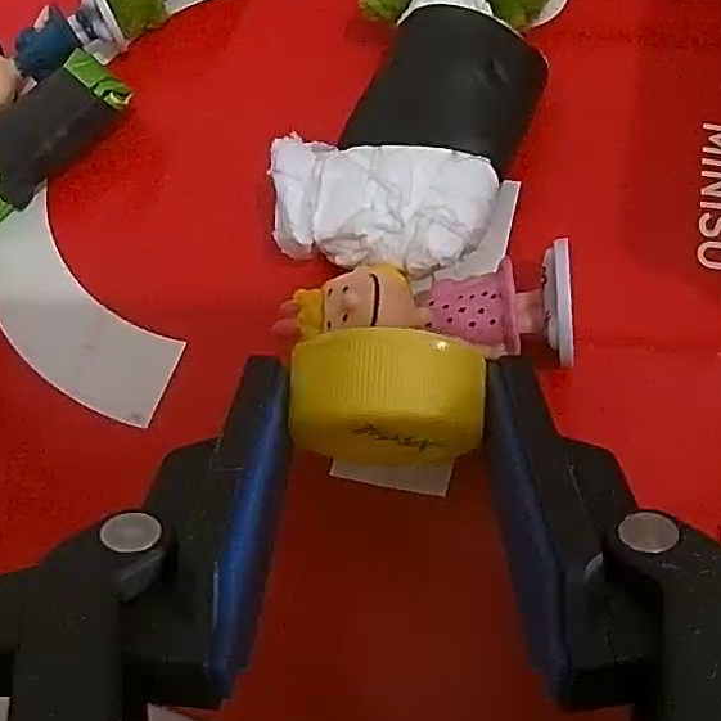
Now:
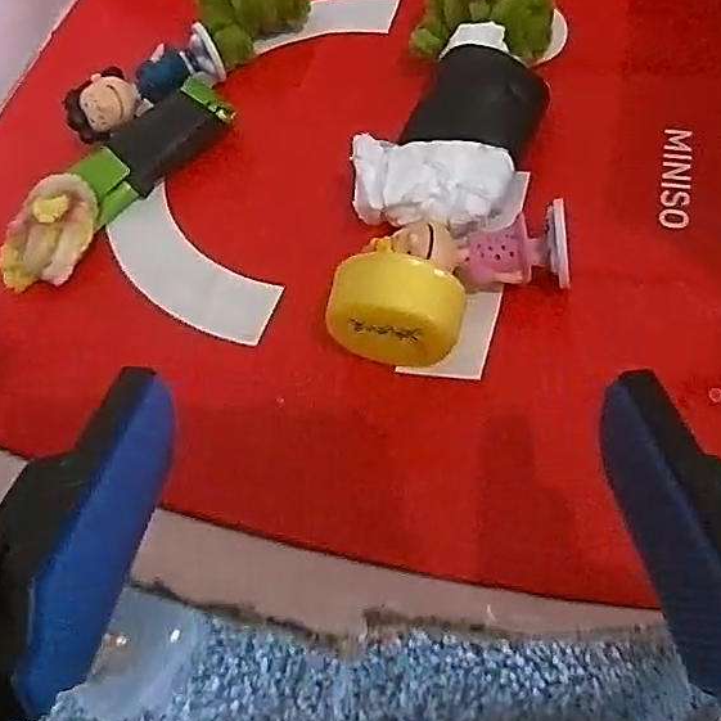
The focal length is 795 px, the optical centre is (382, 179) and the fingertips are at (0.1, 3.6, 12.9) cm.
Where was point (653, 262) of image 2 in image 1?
[686, 321]
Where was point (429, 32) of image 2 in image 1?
out of view
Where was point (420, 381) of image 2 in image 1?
[367, 493]
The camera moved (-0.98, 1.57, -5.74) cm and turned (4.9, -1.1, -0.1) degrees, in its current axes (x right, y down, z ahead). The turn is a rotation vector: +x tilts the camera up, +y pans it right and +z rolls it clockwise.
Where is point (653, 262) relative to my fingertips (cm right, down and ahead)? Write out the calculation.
In image 1: (686, 321)
Lens distortion: significant, but it mostly cancels in the depth
Without the rotation = (686, 321) rotated by (-4.9, 1.1, 0.1) degrees = (709, 394)
Parallax in y = 394 − 262 = 132 px
Pixels from centre = 394 − 179 = 215 px
Depth = (focal length × move down − pixels from centre × move ahead) ÷ parallax = (795 × 1.57 − 215 × (-5.74)) ÷ 132 = (1248.15 − (-1234.1)) ÷ 132 = 2482.25 ÷ 132 = 18.8 cm
Right of the camera ≈ 6.7 cm
Down from the camera ≈ 2.1 cm
From the fingertips = (right, down, depth) − fingertips = (6.7, 2.1, 18.8) − (0.1, 3.6, 12.9) = (6.6, -1.5, 5.9) cm
Between the fingers? no
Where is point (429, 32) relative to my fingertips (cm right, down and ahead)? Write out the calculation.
In image 1: out of view, so can't triangulate
Depth by eye ≈ 23.1 cm
Right of the camera = (x − centre x) × depth ÷ focal length = (429 − 382) × 23.1 ÷ 795 = 1.4 cm
Down from the camera = (y − centre y) × depth ÷ focal length = (32 − 179) × 23.1 ÷ 795 = -4.3 cm
From the fingertips = (right, down, depth) − fingertips = (1.4, -4.3, 23.1) − (0.1, 3.6, 12.9) = (1.3, -7.9, 10.2) cm
Between the fingers? no
